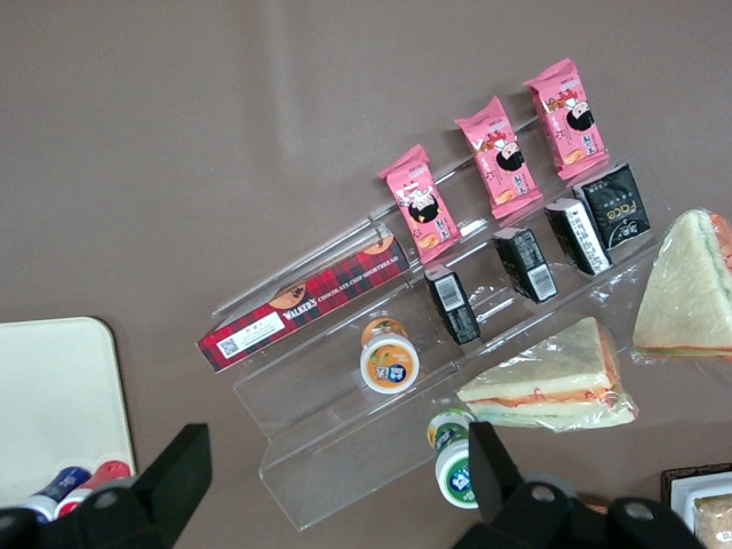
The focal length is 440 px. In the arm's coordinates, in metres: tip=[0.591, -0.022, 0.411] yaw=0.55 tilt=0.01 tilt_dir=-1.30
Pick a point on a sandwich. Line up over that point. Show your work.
Sandwich: at (684, 315)
Where the gripper would land: (363, 286)
Error right in the picture ≈ 0.276 m
Error up in the picture ≈ -0.015 m
Picture right, in the arm's axes = (cos(yaw), sin(yaw)) = (cos(0.55), sin(0.55)) = (0.853, 0.523)
Picture up, in the arm's axes = (-sin(yaw), cos(yaw)) = (-0.523, 0.853)
Move = error right × picture right + error up × picture up = 0.276 × (0.853, 0.523) + (-0.015) × (-0.523, 0.853) = (0.243, 0.132) m
New position = tip + move = (0.591, -0.022) + (0.243, 0.132) = (0.834, 0.110) m
Length of the move = √(0.243² + 0.132²) = 0.277 m
Lined up before the move (within 0.02 m)? 0.277 ≥ 0.02, so no
